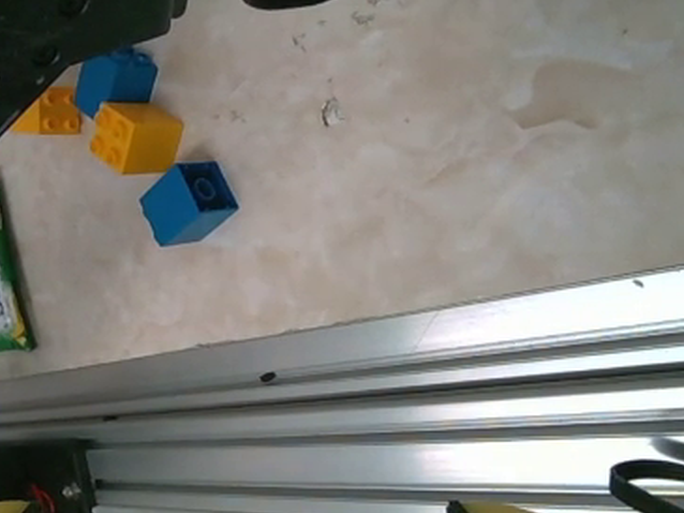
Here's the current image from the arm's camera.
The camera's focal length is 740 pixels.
Could you check which is nearer to the camera, the aluminium rail at column 392, row 401 or the spot at pixel column 177, row 435?

The aluminium rail at column 392, row 401

How far off is the aluminium rail at column 392, row 401 from the spot at pixel column 207, row 343 (inches)?

5.0 inches

Find the distance between the spot at pixel column 177, row 435 and the spot at pixel column 265, row 302. Give it in inches.

5.1 inches

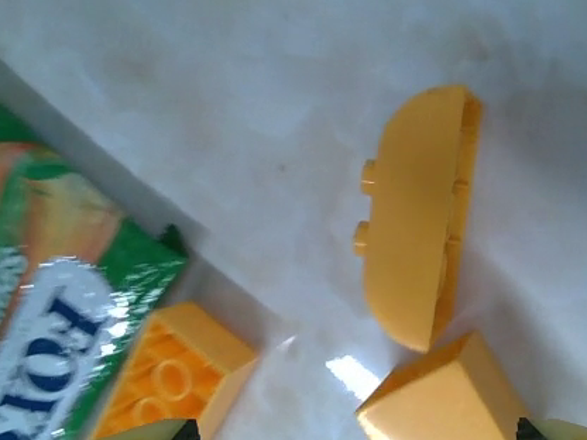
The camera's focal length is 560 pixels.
Could you check which is nearer to the camera, the spot at pixel column 507, row 309 or the curved orange-yellow plastic brick at column 419, row 217?

The curved orange-yellow plastic brick at column 419, row 217

How far off is the curved orange-yellow plastic brick at column 419, row 217 from the spot at pixel column 511, row 289 (inches)?

1.7 inches

Find the distance between the spot at pixel column 308, row 121 and the spot at pixel column 507, row 309. Give it in inches.

3.2 inches

